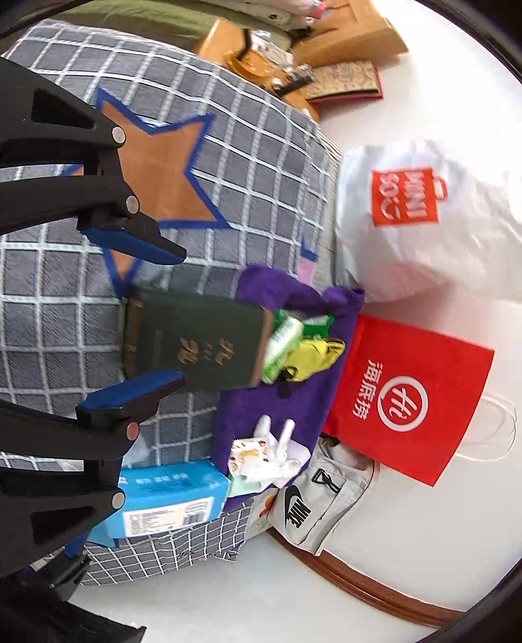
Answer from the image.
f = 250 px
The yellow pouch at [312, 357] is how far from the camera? 27.6 cm
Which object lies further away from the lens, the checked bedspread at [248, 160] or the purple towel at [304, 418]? the purple towel
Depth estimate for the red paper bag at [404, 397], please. 29.3 cm
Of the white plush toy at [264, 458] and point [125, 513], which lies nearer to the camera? point [125, 513]
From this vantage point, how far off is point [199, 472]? 26.3 cm
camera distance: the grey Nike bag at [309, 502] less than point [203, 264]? no
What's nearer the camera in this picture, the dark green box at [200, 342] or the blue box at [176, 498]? the dark green box
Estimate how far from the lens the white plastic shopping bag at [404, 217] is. 22.3 cm
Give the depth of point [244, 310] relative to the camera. 20.6 cm
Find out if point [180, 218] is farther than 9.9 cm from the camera yes
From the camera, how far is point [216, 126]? 19.8 cm
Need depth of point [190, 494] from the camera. 22.4 cm
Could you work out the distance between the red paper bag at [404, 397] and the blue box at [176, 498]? 33.2 cm
